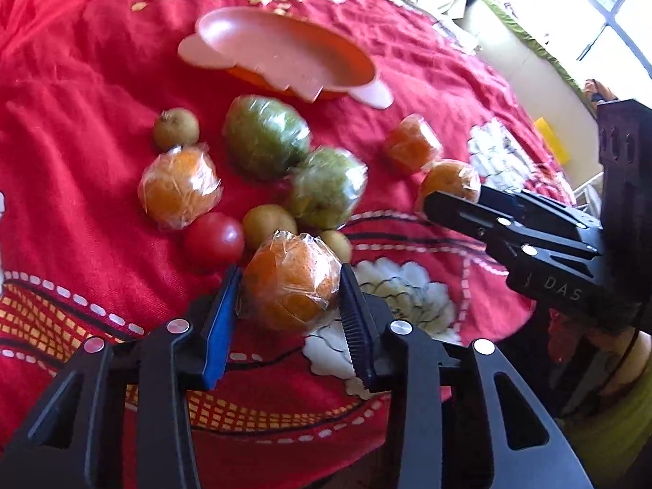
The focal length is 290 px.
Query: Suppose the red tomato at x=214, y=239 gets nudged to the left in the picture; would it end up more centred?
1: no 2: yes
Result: 1
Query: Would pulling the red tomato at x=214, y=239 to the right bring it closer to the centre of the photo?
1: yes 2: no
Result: 1
